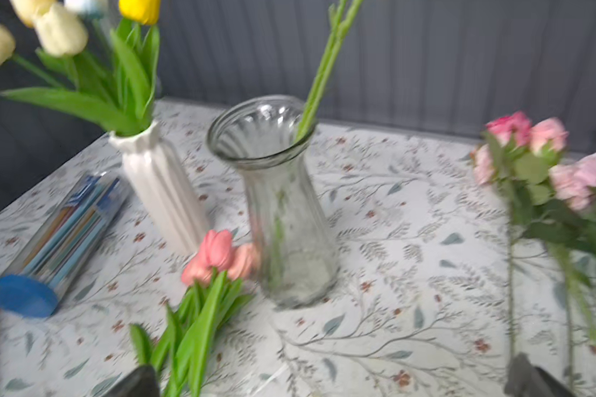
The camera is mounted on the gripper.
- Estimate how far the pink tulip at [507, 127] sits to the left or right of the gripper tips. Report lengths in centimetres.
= 20.9 right
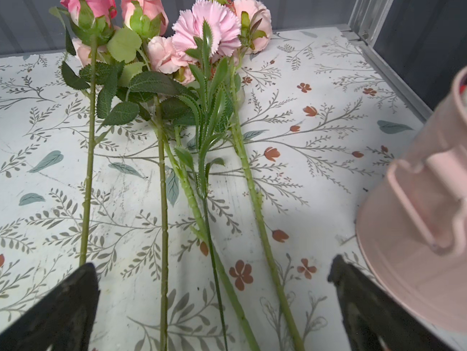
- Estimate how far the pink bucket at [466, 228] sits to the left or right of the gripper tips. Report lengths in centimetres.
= 10.7 right
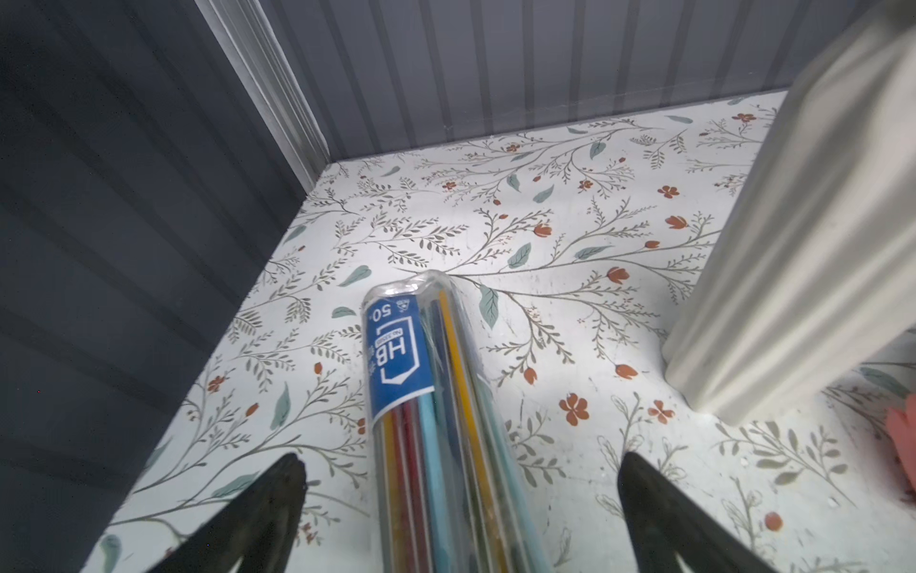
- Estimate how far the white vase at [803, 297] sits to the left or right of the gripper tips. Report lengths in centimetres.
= 11.3 right
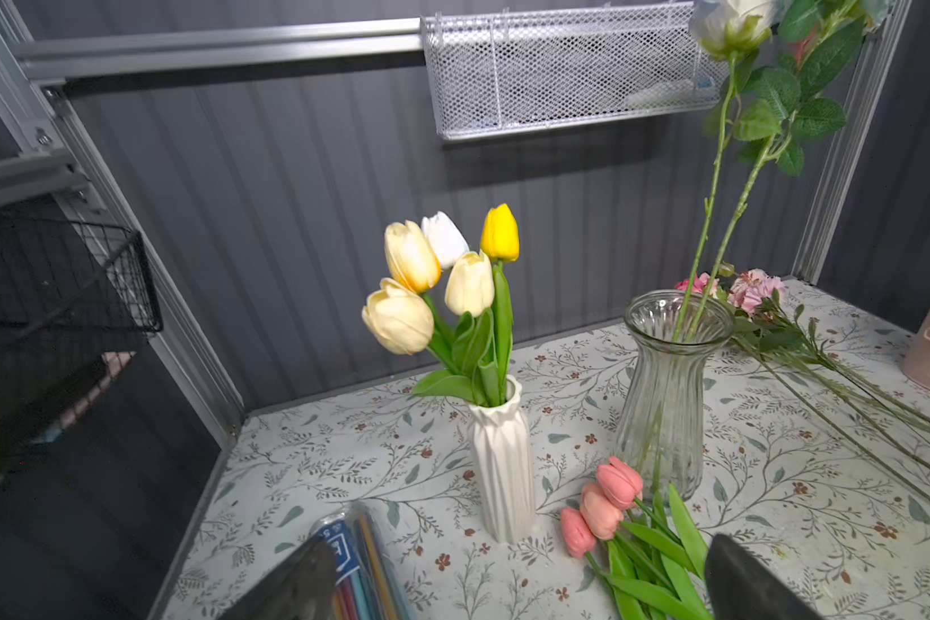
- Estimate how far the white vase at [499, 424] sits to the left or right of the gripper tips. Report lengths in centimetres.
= 1.5 left
